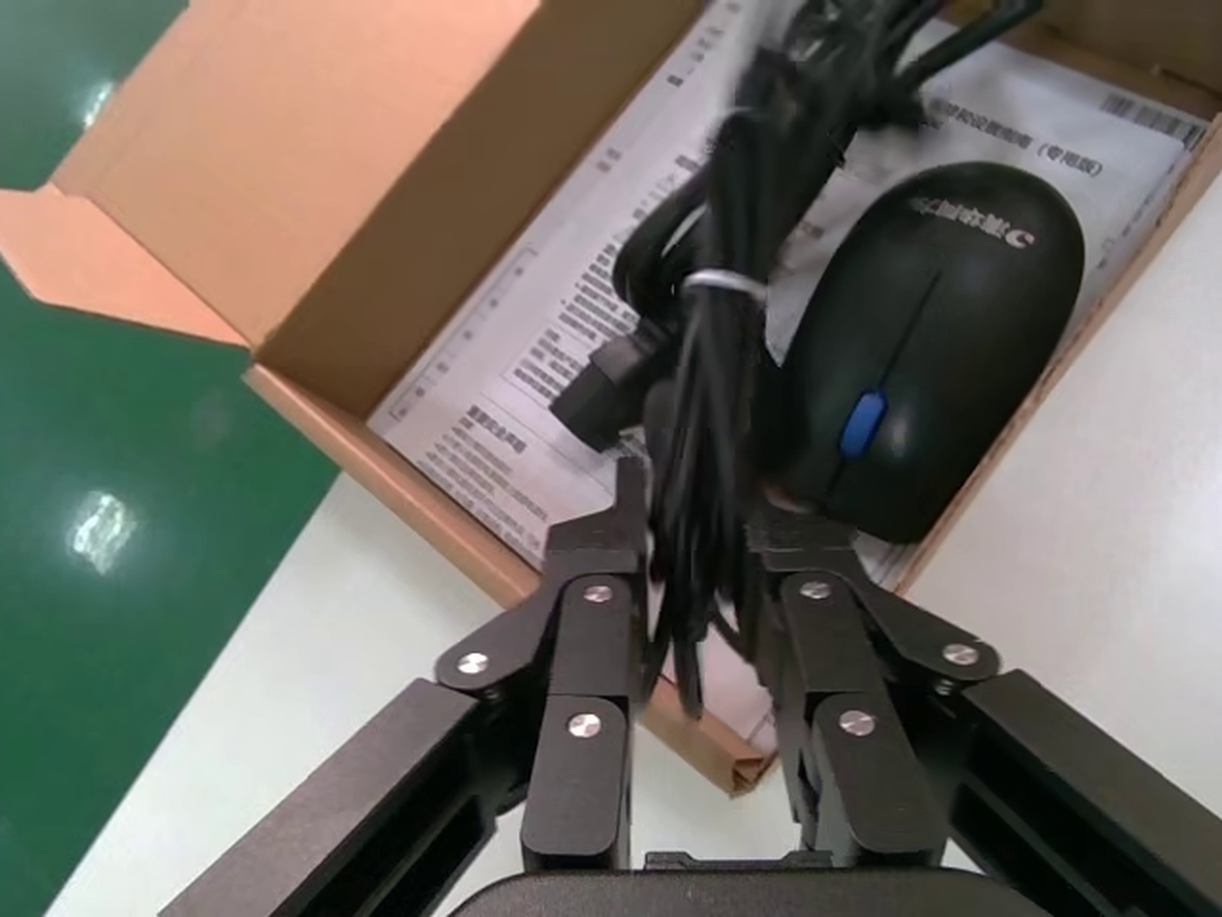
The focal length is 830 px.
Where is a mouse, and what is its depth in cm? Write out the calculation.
Pixel: (936, 362)
Endpoints: (820, 285), (1024, 396)
Size in the image = sqrt((1024 - 820)^2 + (396 - 285)^2) = 232 px
Real size: about 5.8 cm
Depth = focal length * real size / size in the image = 830 * 5.8 / 232 = 20.8 cm
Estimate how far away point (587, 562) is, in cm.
12.9
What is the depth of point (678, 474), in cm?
14.8
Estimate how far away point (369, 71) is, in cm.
26.7
